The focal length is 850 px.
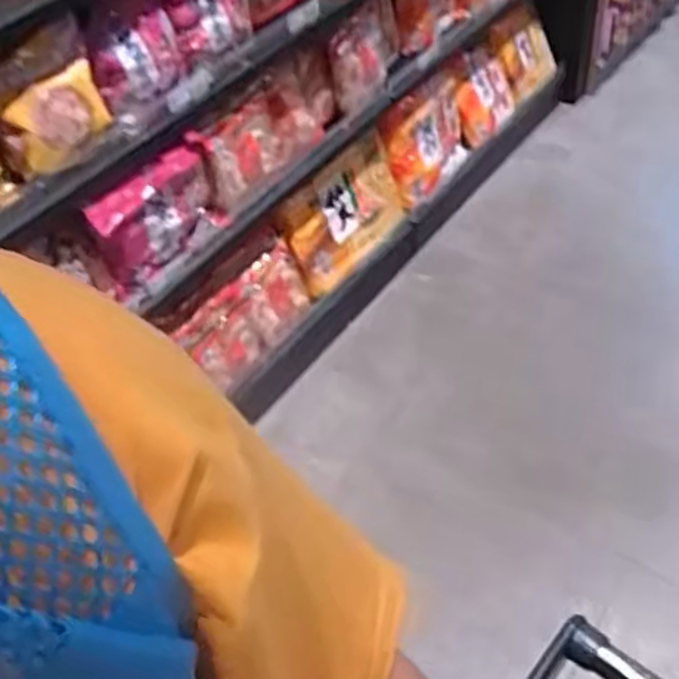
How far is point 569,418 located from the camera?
2.080 metres

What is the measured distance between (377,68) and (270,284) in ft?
1.937

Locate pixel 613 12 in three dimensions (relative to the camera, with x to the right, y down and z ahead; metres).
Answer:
(0.881, -1.053, 2.658)

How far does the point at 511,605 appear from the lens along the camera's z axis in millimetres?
1728

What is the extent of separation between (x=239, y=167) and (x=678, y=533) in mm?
1151

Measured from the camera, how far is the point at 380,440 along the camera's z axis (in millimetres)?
1918

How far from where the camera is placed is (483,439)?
1919 millimetres

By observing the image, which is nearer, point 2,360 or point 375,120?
point 2,360

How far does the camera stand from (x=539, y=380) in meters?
2.127

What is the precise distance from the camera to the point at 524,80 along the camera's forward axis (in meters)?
2.623

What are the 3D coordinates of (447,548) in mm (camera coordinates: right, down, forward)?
(230, 440, 1797)

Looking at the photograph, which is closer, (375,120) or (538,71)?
(375,120)

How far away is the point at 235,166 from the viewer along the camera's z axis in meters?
1.714

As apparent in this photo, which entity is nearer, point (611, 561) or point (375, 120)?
point (611, 561)

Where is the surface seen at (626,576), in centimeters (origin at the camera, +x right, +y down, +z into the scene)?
(57.5, 47.4, 168.8)

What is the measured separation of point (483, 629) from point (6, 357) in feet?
5.400

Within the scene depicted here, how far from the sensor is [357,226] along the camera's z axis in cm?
218.2

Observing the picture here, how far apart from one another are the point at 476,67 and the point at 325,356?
3.360 feet

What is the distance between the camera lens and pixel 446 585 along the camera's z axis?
177.6cm

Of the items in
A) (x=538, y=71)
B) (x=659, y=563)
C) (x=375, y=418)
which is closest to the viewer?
(x=659, y=563)

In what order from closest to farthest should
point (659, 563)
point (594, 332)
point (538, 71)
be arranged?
point (659, 563)
point (594, 332)
point (538, 71)

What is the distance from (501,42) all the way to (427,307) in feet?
2.866

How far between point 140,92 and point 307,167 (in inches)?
21.74
